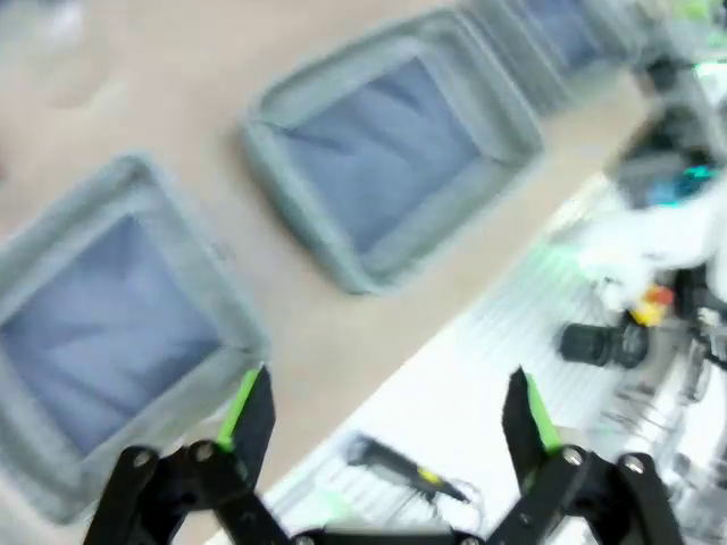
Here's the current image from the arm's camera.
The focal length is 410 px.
Prompt: Checking: how far is the point at (511,73) from my camera right now? No need to be exact.
Response: 503 millimeters

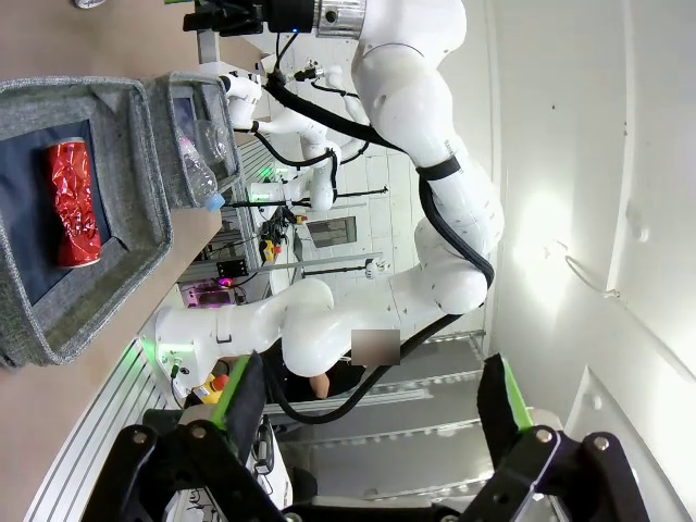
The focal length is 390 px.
Prompt: Checking: how far is the point at (334,480) from my camera right now? No need to be exact.
Response: 2895 millimeters

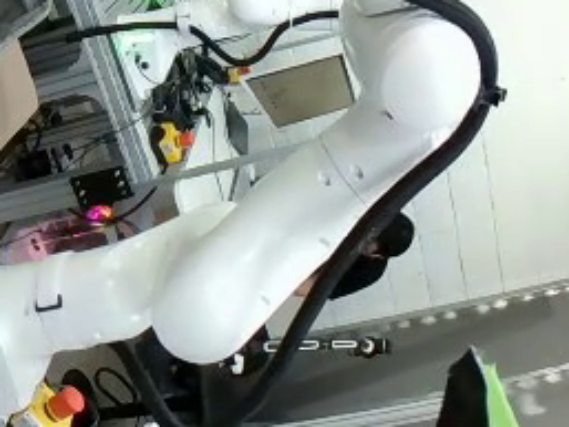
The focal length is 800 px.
Prompt: Checking: how far is the point at (251,80) from my camera right now? No need to be exact.
Response: 2778 millimeters

